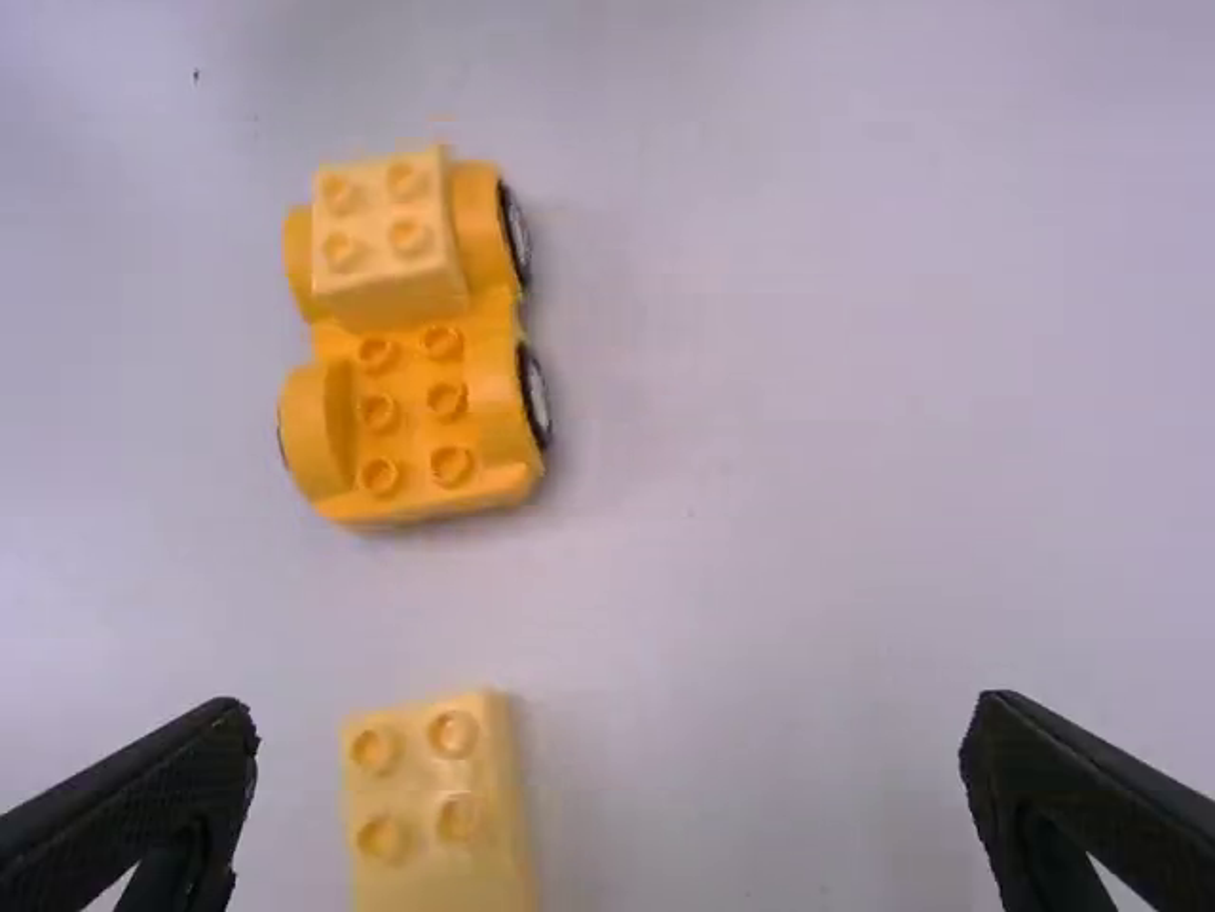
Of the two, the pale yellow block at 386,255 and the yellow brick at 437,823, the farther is the pale yellow block.
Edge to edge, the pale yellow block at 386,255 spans 3.4 cm.
